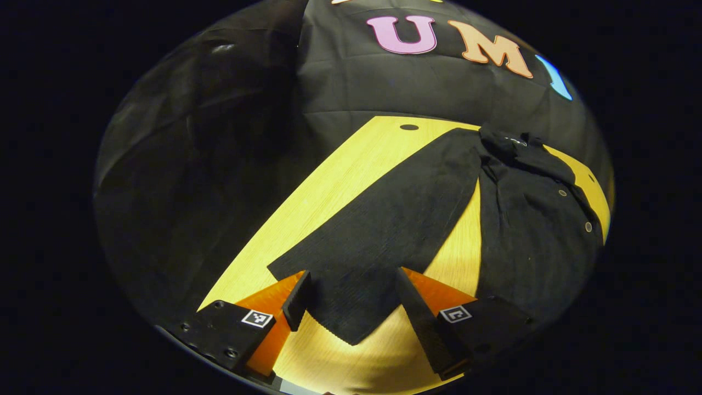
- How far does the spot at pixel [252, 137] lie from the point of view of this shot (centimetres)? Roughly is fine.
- Looks like 45 centimetres.
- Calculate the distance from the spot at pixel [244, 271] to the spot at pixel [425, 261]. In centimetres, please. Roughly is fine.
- Just about 17 centimetres.
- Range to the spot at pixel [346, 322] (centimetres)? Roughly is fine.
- I'd say 9 centimetres.
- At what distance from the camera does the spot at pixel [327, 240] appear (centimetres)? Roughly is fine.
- Close to 16 centimetres.
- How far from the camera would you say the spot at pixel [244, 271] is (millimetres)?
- I'd say 133 millimetres.
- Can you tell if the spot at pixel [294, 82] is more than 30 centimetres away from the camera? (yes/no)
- Yes.
